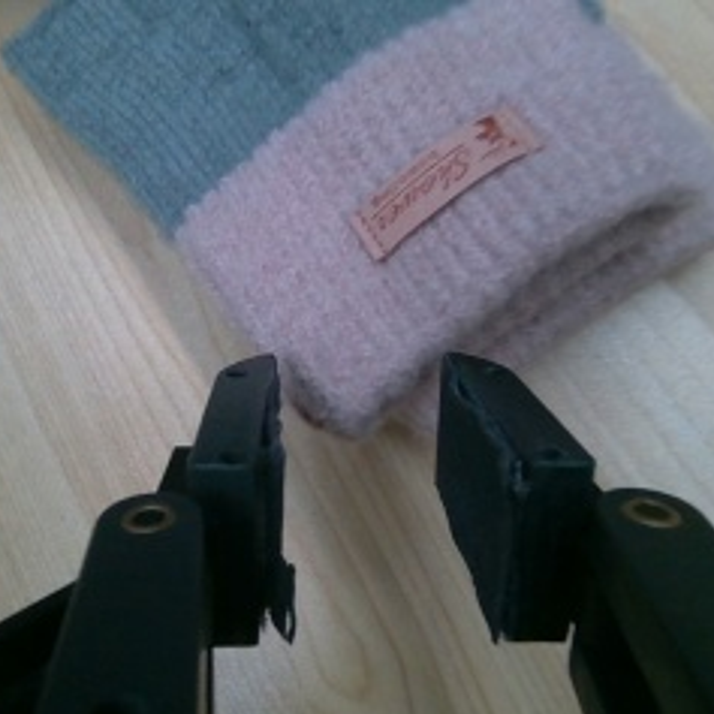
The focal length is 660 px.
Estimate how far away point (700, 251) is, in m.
0.13
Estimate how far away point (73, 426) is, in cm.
14.4
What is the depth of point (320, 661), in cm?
12.9
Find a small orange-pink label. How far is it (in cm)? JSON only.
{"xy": [510, 140], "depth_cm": 12.0}
